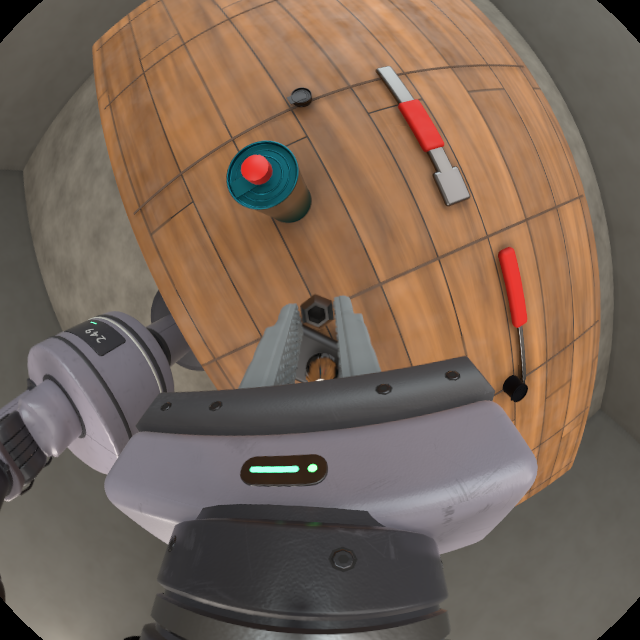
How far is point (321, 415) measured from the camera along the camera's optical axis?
0.062 m

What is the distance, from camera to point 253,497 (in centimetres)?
4.1

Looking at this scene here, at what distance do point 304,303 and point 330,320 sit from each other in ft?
0.072

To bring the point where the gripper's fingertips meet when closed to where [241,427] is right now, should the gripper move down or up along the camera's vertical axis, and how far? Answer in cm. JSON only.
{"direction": "down", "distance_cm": 3.2}

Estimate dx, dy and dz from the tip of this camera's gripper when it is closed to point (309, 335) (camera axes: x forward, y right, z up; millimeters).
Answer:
(145, -12, -24)

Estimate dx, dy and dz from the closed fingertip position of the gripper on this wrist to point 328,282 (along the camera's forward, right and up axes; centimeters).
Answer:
(14.5, 1.3, 4.5)

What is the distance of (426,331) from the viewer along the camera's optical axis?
345 mm

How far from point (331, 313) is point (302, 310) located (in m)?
0.021

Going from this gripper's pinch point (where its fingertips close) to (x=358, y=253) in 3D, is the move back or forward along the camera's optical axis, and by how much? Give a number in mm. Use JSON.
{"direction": "forward", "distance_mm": 132}

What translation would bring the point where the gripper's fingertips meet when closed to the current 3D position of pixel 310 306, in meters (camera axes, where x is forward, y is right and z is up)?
(-0.011, -0.005, 0.006)

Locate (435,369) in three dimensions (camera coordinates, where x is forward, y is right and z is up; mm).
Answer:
(70, 34, -15)

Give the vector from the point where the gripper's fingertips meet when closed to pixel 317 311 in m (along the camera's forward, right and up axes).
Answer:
(0.001, 0.000, 0.003)

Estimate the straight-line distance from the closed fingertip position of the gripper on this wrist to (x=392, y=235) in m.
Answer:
0.188

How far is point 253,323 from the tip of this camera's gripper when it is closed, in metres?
0.190

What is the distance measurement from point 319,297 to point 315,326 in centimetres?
2.1

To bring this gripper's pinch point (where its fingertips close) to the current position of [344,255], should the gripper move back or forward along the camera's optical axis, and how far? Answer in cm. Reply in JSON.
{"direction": "forward", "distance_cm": 13.4}

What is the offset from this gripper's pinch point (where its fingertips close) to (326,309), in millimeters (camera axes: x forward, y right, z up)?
(-11, 6, 4)

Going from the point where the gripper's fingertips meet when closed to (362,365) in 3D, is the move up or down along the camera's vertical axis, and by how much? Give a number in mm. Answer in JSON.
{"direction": "down", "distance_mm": 21}

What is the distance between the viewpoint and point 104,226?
1064 millimetres

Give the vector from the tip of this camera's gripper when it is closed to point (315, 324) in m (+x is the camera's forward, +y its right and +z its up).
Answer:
(-0.007, -0.002, -0.007)
